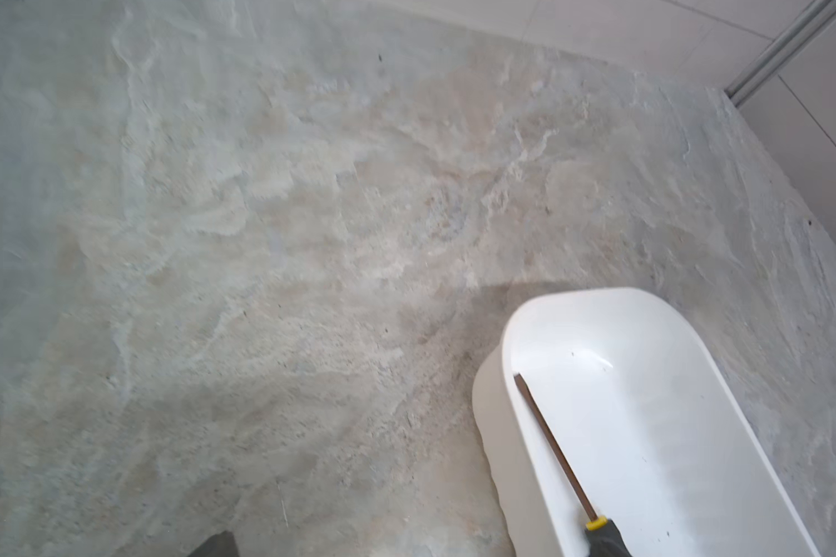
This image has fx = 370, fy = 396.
(1) Does reaching the screwdriver mean moving the hand left or right?
Solution: right
(2) How far is the bin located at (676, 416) from my fingertips? No need to be exact.
Solution: approximately 245 mm
(3) Is the screwdriver beyond where the jaws end up after a 270 mm advance along their pointing direction? Answer yes or no.
Solution: no
